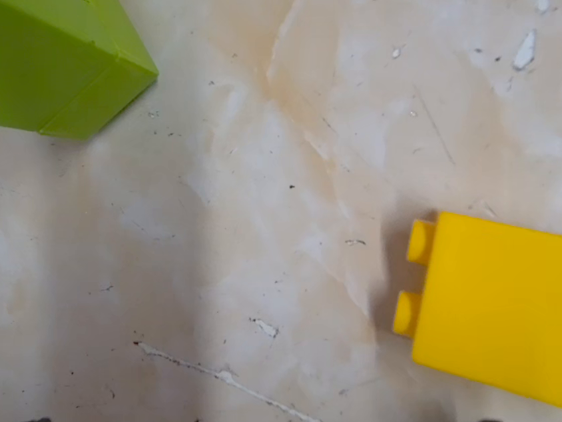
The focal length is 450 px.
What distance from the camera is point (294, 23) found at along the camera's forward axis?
0.120 m

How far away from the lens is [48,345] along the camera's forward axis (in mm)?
143

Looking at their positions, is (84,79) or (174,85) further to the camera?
(174,85)

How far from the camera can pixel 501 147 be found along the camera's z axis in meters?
0.108

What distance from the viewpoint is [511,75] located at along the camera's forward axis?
10.7 centimetres

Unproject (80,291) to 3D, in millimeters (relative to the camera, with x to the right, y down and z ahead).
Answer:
(-64, 24, 139)

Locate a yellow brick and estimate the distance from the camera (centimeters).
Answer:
(522, 311), 9.4 centimeters

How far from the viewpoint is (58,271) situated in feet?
0.463

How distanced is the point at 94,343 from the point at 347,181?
3.61 inches

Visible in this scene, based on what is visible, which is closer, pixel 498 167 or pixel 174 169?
pixel 498 167

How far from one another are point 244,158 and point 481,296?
0.066m

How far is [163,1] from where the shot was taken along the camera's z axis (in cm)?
12.9

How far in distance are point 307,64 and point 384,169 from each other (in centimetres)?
3.3

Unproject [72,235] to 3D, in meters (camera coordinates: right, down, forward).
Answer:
(-0.067, 0.007, 0.139)

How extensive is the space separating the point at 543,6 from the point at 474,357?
7.6 centimetres

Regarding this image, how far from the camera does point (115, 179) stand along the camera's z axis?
13.5 cm

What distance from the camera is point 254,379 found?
0.125 m

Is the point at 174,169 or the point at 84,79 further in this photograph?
the point at 174,169
